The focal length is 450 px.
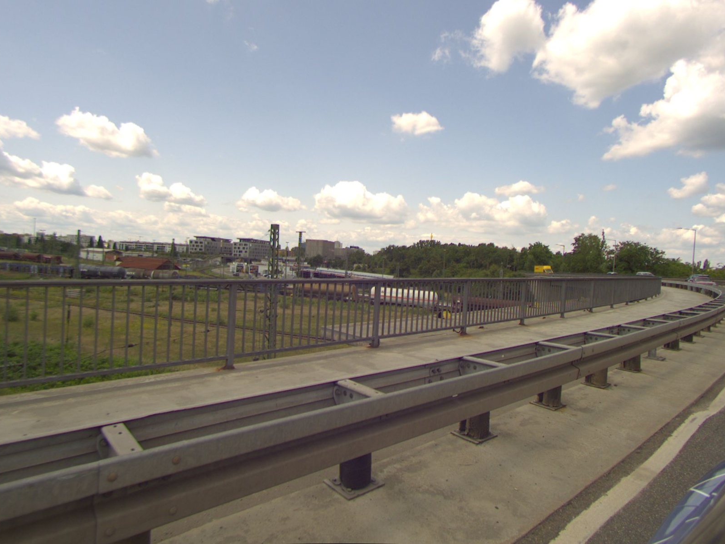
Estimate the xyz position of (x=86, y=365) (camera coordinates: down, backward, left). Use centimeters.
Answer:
(634, -3092, 1942)

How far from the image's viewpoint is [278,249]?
2624 cm

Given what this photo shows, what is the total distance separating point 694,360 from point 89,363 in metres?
34.9

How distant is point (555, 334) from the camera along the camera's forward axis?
8.76 m

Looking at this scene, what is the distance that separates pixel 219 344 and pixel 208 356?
509cm

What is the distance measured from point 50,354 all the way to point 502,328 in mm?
35415

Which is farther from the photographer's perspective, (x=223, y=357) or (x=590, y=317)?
(x=223, y=357)

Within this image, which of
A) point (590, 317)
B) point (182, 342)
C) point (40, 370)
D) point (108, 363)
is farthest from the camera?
point (182, 342)

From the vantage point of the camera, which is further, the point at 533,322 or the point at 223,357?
the point at 223,357

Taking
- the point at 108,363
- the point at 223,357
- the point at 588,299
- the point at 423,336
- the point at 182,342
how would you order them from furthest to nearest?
the point at 182,342 → the point at 223,357 → the point at 108,363 → the point at 588,299 → the point at 423,336

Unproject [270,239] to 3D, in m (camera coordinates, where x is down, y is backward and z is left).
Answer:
(-1.84, -25.95, 5.34)

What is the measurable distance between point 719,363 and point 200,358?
125ft

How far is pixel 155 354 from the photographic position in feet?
129

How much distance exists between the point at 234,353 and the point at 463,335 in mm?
36644

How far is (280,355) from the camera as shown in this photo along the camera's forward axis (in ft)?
138

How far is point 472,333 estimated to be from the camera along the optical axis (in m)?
8.29

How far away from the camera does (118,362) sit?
3165 cm

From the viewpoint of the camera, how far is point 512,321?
33.5 ft

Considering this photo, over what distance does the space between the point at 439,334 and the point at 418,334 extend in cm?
38

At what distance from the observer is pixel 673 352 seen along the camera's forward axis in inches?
312

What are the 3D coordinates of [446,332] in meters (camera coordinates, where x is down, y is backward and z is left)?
(1.05, -8.26, -1.51)

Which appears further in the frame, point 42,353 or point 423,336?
point 42,353

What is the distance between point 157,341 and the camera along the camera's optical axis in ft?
148
